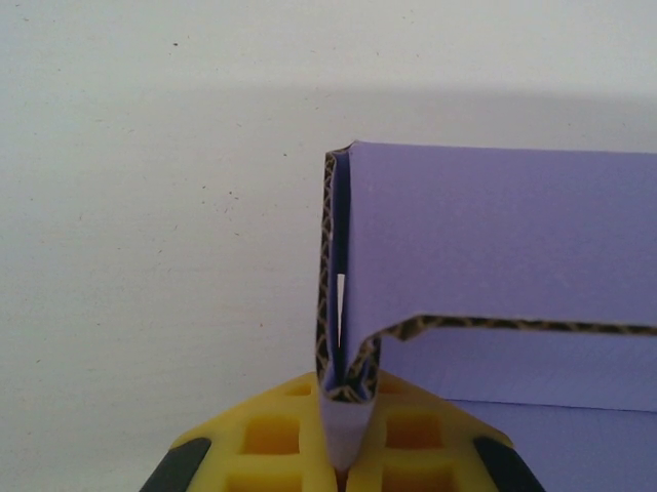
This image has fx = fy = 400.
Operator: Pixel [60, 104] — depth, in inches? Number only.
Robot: 5.8
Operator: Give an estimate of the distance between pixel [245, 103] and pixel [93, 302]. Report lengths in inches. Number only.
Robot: 3.7
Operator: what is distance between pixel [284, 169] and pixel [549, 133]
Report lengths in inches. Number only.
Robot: 5.1
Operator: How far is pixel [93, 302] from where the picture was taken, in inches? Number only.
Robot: 5.2
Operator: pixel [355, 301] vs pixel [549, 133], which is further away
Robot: pixel [549, 133]
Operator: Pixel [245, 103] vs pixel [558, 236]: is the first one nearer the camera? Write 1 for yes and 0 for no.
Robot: 0
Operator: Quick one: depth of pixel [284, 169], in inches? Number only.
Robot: 6.2
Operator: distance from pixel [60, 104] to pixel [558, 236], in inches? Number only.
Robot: 6.6
